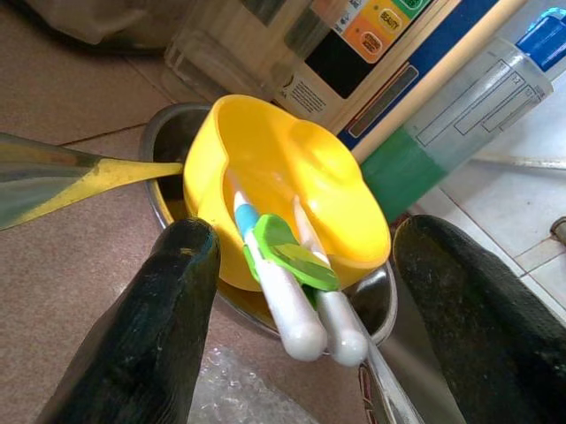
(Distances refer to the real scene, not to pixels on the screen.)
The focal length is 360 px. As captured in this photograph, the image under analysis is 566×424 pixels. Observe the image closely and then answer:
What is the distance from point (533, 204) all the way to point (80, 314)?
0.510 metres

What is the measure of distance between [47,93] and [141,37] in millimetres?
82

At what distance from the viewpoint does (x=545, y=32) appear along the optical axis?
0.248 metres

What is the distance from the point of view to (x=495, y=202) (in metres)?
0.463

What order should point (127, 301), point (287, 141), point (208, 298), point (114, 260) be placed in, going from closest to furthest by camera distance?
point (127, 301)
point (208, 298)
point (114, 260)
point (287, 141)

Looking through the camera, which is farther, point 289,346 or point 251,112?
point 251,112

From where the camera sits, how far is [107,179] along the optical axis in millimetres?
121

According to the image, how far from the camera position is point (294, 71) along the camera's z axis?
296 mm

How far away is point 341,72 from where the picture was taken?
286 mm

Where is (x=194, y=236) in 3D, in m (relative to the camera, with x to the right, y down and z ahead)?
(-0.022, 0.005, 0.087)

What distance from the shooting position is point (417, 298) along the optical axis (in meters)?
0.091

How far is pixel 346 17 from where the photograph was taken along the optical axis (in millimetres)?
269

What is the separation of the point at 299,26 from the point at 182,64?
95mm

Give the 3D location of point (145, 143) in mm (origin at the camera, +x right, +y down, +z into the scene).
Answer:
(-63, -33, 162)

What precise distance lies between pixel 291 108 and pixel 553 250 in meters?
0.406

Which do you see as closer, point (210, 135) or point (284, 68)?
point (210, 135)

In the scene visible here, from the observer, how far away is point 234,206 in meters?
0.127

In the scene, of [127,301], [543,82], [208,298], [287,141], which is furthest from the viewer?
[543,82]

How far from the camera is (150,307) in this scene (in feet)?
0.201

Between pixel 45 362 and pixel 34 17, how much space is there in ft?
0.653

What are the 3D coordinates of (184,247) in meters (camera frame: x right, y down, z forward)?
(-0.022, 0.007, 0.080)

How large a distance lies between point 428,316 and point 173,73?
239mm

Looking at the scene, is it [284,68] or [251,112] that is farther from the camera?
[284,68]
